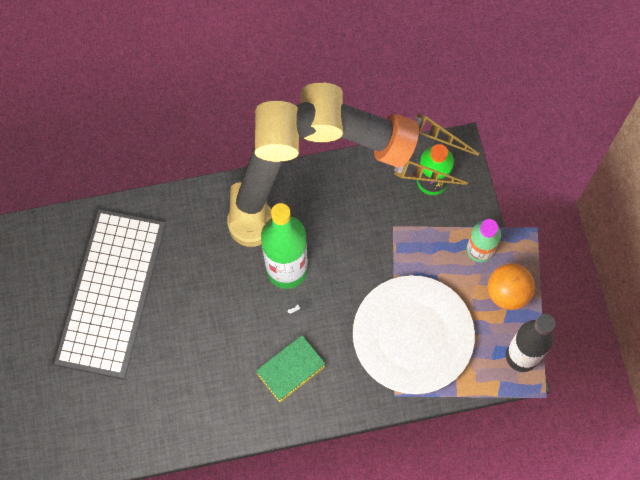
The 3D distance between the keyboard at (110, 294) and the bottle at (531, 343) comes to 2.5 ft.
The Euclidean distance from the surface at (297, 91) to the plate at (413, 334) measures 3.5 ft.
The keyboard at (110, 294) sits 6.7 ft from the camera.
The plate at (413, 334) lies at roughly 6.7 ft from the camera.
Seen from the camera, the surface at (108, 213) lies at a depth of 6.9 ft.
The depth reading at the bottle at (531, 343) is 6.1 ft.
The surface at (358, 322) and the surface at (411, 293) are 0.4 ft apart.
